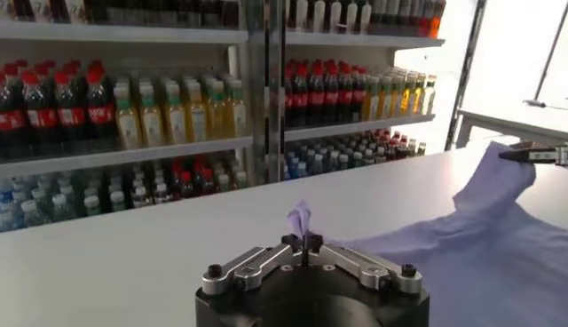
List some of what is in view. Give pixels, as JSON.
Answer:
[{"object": "cloth", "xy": [299, 218]}]

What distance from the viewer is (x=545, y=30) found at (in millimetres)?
1767

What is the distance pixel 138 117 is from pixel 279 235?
2.358ft

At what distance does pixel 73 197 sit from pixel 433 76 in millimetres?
1585

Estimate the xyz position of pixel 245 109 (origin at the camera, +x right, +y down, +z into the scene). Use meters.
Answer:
(-0.138, -0.209, 1.048)

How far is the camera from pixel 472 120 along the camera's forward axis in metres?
1.300

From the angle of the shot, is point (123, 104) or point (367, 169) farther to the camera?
point (123, 104)

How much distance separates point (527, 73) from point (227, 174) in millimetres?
2018

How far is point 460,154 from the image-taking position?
2.487ft

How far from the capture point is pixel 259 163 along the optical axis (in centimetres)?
110.0

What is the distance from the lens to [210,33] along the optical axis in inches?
35.35

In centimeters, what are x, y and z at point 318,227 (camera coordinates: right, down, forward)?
(5.2, 9.0, 44.6)

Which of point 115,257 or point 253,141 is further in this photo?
point 253,141

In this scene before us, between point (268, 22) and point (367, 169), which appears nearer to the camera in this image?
point (367, 169)

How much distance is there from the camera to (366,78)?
4.207 feet

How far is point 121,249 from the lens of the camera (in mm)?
386

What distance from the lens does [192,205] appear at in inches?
19.21
